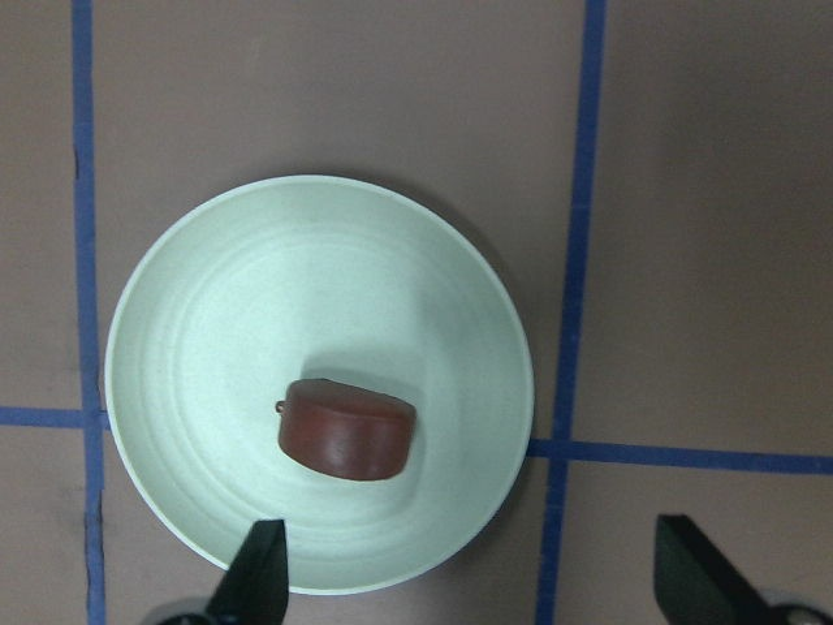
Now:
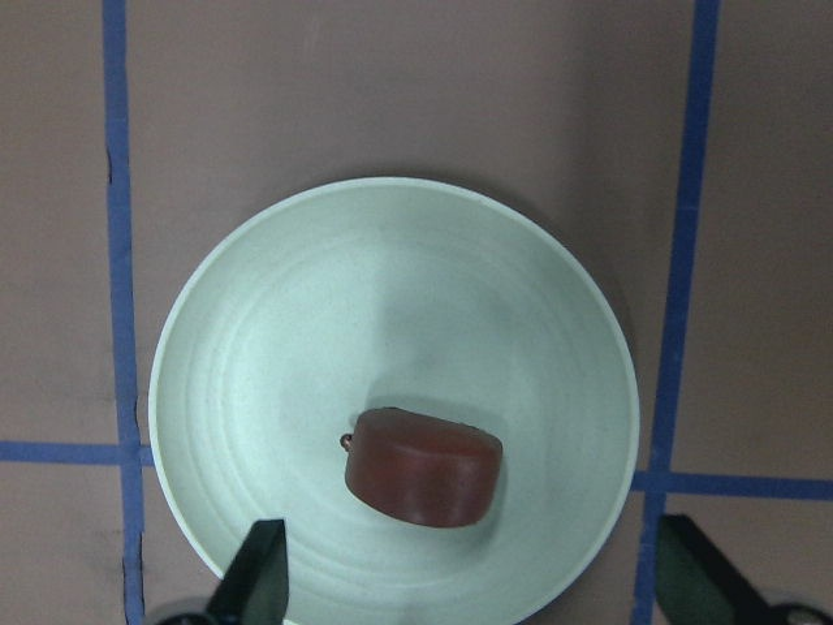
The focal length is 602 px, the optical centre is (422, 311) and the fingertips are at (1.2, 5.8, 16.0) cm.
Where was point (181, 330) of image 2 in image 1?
[135, 306]
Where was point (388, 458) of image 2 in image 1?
[317, 423]
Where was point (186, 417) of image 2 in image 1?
[140, 385]
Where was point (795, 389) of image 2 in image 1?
[681, 370]
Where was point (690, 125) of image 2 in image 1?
[581, 135]
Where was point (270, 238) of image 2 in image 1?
[213, 227]
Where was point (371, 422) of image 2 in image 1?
[302, 390]
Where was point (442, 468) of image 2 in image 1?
[364, 430]
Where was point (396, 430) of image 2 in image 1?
[324, 398]
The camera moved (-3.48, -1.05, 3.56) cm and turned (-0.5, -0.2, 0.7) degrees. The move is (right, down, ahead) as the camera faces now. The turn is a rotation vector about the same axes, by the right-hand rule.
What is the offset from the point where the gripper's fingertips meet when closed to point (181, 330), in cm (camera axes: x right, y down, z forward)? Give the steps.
In image 1: (135, 306)
Lens distortion: small
Without the rotation = (135, 306) rotated by (0.5, 0.2, -0.7) degrees = (137, 304)
Shift in x = 137 − 181 = -44 px
Pixels from centre = 137 − 422 = -285 px
Depth = (focal length × move right − pixels from centre × move ahead) / shift = (602 × (-3.48) − (-285) × 3.56) / (-44) = (-2094.96 − (-1014.6)) / (-44) = -1080.36 / (-44) = 24.6 cm
Right of the camera = (x − centre x) × depth / focal length = (181 − 422) × 24.6 / 602 = -9.8 cm
Down from the camera = (y − centre y) × depth / focal length = (330 − 311) × 24.6 / 602 = 0.8 cm
From the fingertips = (right, down, depth) − fingertips = (-9.8, 0.8, 24.6) − (1.2, 5.8, 16.0) = (-11.0, -5.0, 8.6) cm
Would the fingertips close on that exact spot? no
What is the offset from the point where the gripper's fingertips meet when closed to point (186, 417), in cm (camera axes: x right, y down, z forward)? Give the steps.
In image 1: (140, 385)
Lens distortion: small
Without the rotation = (140, 385) rotated by (0.5, 0.2, -0.7) degrees = (144, 383)
Shift in x = 144 − 186 = -42 px
Pixels from centre = 144 − 422 = -278 px
Depth = (focal length × move right − pixels from centre × move ahead) / shift = (602 × (-3.48) − (-278) × 3.56) / (-42) = (-2094.96 − (-989.68)) / (-42) = -1105.28 / (-42) = 26.3 cm
Right of the camera = (x − centre x) × depth / focal length = (186 − 422) × 26.3 / 602 = -10.3 cm
Down from the camera = (y − centre y) × depth / focal length = (417 − 311) × 26.3 / 602 = 4.6 cm
From the fingertips = (right, down, depth) − fingertips = (-10.3, 4.6, 26.3) − (1.2, 5.8, 16.0) = (-11.5, -1.2, 10.3) cm
Would the fingertips close on that exact spot? no
